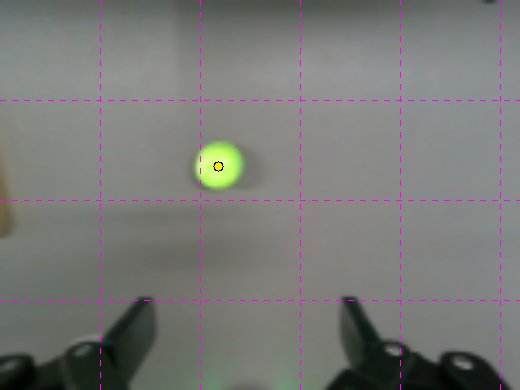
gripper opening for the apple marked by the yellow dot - 77 mm
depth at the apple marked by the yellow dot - 492 mm
